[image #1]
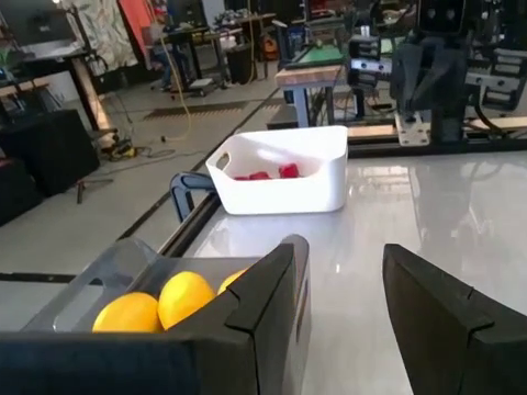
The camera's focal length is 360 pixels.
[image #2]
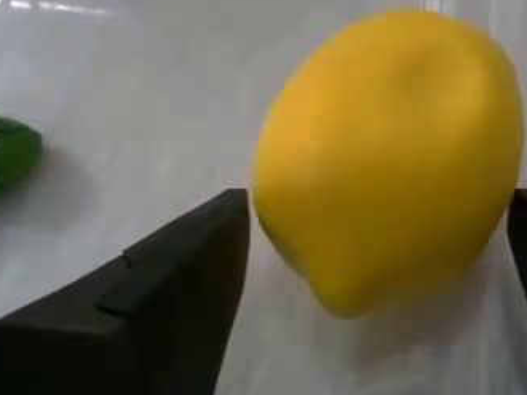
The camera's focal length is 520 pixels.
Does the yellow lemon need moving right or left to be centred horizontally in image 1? right
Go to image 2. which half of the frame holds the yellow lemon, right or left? right
